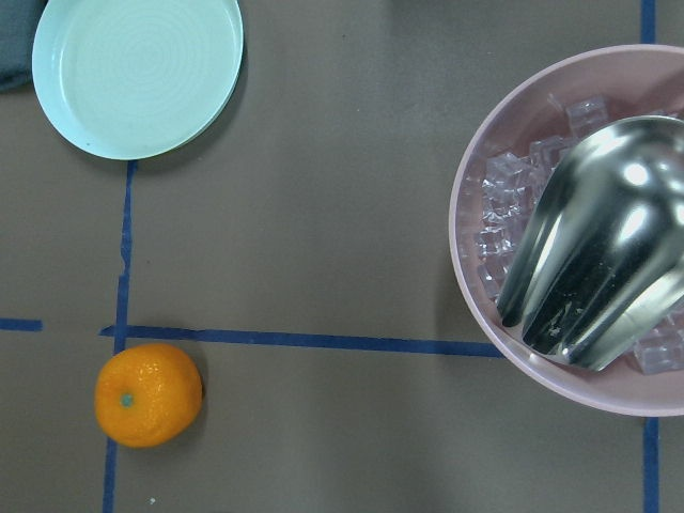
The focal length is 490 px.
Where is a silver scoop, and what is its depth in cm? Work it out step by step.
Location: (594, 278)
Endpoints: (562, 362), (665, 117)
Span in the image = sqrt((665 - 562)^2 + (362 - 117)^2) = 266 px
Physical span ≈ 14.7 cm
Depth = focal length * physical span / span in the image = 490 * 14.7 / 266 = 27.1 cm
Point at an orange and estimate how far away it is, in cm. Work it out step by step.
Location: (148, 389)
Endpoints: (148, 344), (148, 446)
Span in the image = 446 - 344 = 102 px
Physical span ≈ 7.1 cm
Depth = focal length * physical span / span in the image = 490 * 7.1 / 102 = 34.1 cm
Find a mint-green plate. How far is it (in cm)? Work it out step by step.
Location: (134, 75)
Endpoints: (33, 79), (236, 79)
Span in the image = 236 - 33 = 203 px
Physical span ≈ 17.5 cm
Depth = focal length * physical span / span in the image = 490 * 17.5 / 203 = 42.2 cm
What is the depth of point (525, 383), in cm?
35.6
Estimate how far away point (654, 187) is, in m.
0.267
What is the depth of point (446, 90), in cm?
38.2
